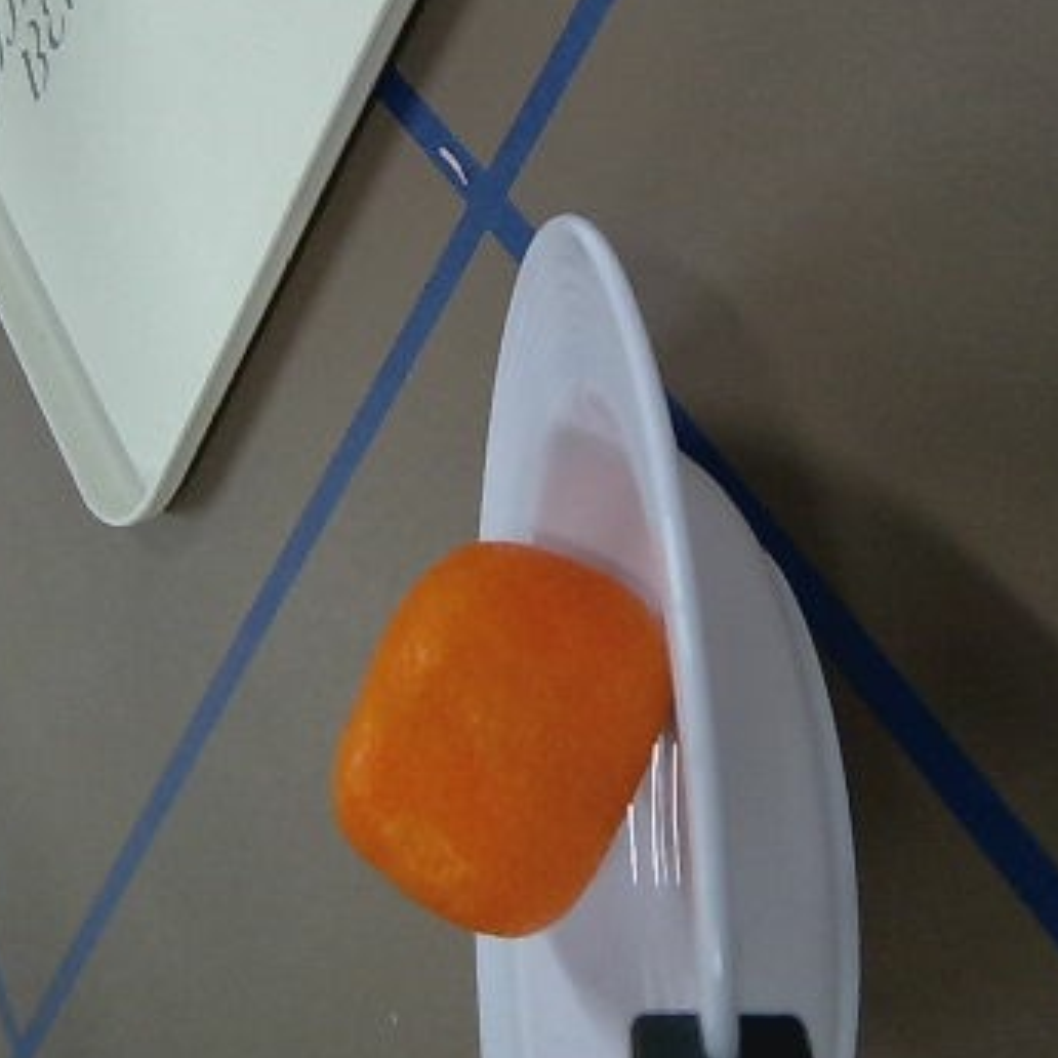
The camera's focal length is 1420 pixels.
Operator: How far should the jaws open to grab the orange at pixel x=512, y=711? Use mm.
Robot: 43 millimeters
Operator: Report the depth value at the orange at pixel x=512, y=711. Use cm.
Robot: 20.8 centimeters
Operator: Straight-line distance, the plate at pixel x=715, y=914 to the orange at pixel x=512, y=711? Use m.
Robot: 0.066 meters
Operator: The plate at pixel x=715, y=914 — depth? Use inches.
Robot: 5.8 inches
